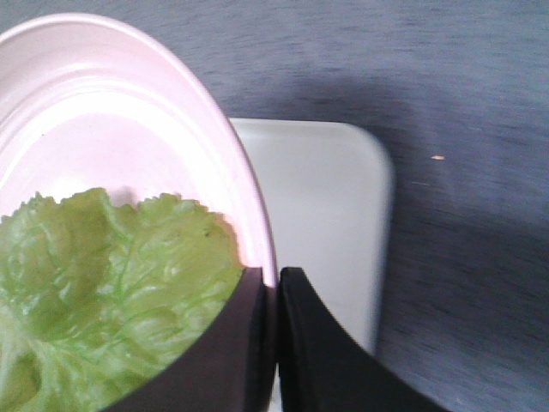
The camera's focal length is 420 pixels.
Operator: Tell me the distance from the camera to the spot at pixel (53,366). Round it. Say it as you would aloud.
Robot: fourteen centimetres
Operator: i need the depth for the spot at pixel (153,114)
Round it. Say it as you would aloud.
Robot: fifteen centimetres
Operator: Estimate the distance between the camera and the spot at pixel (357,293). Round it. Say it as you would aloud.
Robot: twenty-four centimetres
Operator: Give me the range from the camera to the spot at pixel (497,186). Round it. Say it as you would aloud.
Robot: twenty-two centimetres
